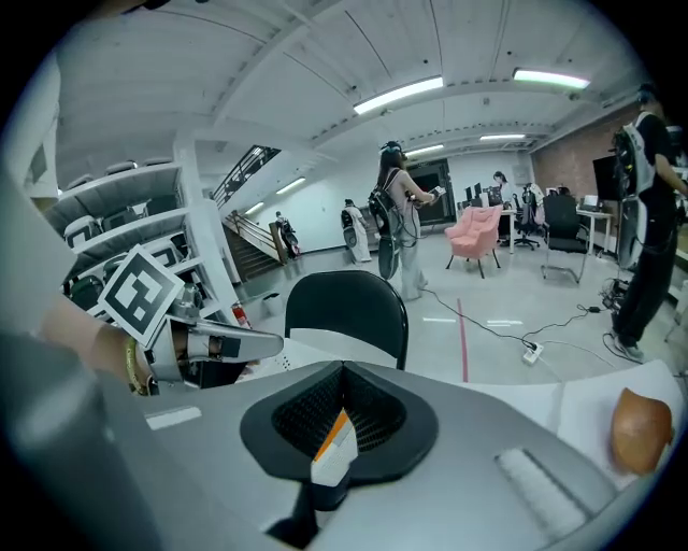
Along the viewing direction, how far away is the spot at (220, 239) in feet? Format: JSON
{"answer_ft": 10.3}

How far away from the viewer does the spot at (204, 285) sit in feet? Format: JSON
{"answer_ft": 5.0}

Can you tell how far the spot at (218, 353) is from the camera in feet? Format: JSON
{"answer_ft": 0.4}

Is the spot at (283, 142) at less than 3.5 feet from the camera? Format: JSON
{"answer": false}

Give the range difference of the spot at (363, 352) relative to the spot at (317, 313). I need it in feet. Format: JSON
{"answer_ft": 2.3}

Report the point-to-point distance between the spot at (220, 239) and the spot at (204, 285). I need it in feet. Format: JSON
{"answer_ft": 7.5}

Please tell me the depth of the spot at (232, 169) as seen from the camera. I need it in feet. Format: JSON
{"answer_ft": 13.9}

